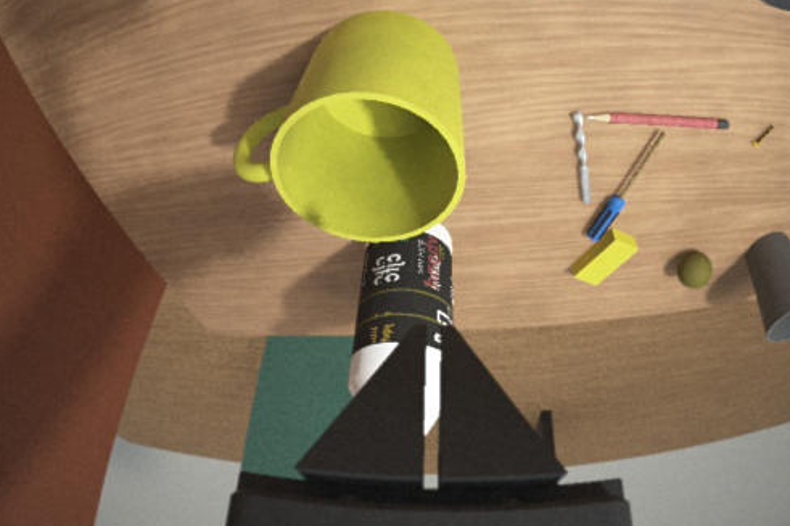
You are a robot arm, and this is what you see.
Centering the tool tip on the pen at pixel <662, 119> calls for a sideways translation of 6 in right.
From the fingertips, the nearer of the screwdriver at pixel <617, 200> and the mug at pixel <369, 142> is the mug.
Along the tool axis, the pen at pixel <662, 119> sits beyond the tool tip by 6 in.
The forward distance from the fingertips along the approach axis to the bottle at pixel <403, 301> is 4 in.
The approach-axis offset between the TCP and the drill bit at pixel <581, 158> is 7 in.
